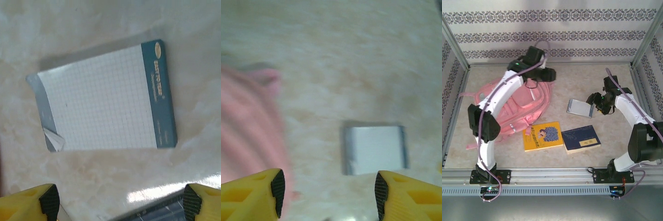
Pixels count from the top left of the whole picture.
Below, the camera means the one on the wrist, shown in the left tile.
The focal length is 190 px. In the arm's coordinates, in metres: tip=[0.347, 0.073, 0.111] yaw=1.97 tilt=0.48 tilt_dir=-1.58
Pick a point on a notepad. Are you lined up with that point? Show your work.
Notepad: pixel (105, 101)
Going straight down, the gripper lands at: (163, 136)
Error right in the picture ≈ -0.057 m
Error up in the picture ≈ 0.029 m
Picture right, in the arm's axes = (cos(yaw), sin(yaw)) = (cos(1.97), sin(1.97)) = (-0.389, 0.921)
Picture up, in the arm's axes = (-sin(yaw), cos(yaw)) = (-0.921, -0.389)
Move = error right * picture right + error up * picture up = -0.057 * (-0.389, 0.921) + 0.029 * (-0.921, -0.389) = (-0.005, -0.064) m
Target = tip + move = (0.347, 0.073) + (-0.005, -0.064) = (0.342, 0.009) m
Length of the move = sqrt((-0.005)^2 + (-0.064)^2) = 0.064 m
Lined up (within 0.02 m)? 0.064 >= 0.02, so no
